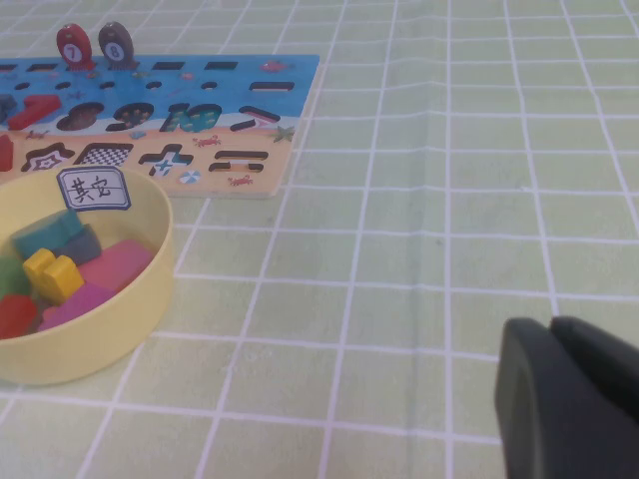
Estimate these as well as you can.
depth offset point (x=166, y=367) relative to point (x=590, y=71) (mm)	-159
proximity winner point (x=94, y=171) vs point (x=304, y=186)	point (x=94, y=171)
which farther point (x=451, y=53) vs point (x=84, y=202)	point (x=451, y=53)
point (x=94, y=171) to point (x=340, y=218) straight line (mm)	132
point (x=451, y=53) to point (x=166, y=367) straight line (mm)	336
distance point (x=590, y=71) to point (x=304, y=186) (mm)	230
